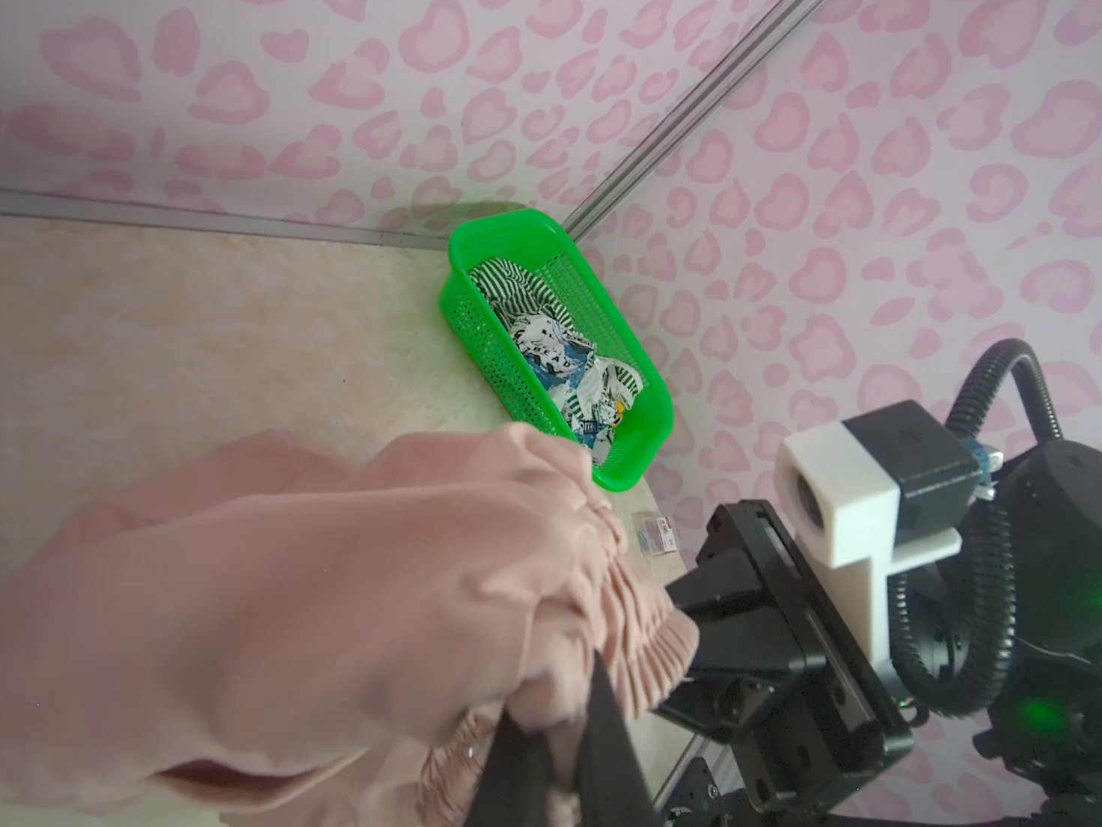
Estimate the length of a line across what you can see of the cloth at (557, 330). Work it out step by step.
Physical span ≈ 26.9 cm
Edges: (512, 262), (618, 423)
Span in pixels = sqrt((618 - 512)^2 + (423 - 262)^2) = 193 px
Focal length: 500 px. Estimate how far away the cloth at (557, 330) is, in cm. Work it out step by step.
Distance from the camera = focal length * physical span / span in pixels = 500 * 26.9 / 193 = 69.7 cm
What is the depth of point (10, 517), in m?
0.330
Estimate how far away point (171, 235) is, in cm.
47.7
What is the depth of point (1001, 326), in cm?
57.6
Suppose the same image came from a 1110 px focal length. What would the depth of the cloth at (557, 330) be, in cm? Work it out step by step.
Distance from the camera = focal length * physical span / span in pixels = 1110 * 26.9 / 193 = 154.7 cm
